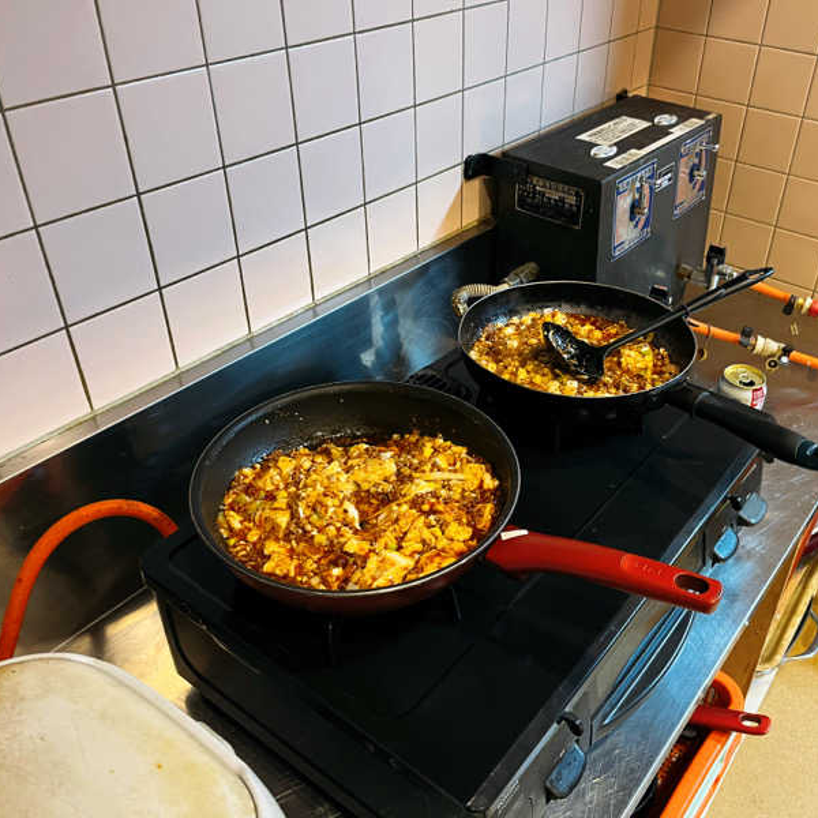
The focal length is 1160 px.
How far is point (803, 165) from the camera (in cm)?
154.4
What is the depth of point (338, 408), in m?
1.07
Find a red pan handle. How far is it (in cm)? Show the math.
Position in the image: (606, 569)
Endpoints: (494, 544), (720, 596)
Apparent span = sqrt((720 - 494)^2 + (596 - 544)^2) = 232 px
Real span: about 17.3 cm
Distance = focal length * real span / apparent span = 1160 * 17.3 / 232 = 86.5 cm
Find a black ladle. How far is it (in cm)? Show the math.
Position in the image: (596, 355)
Endpoints: (555, 360), (773, 270)
Apparent span = sqrt((773 - 555)^2 + (360 - 270)^2) = 236 px
Real span: about 23.6 cm
Distance = focal length * real span / apparent span = 1160 * 23.6 / 236 = 116.0 cm
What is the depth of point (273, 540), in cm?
93.5
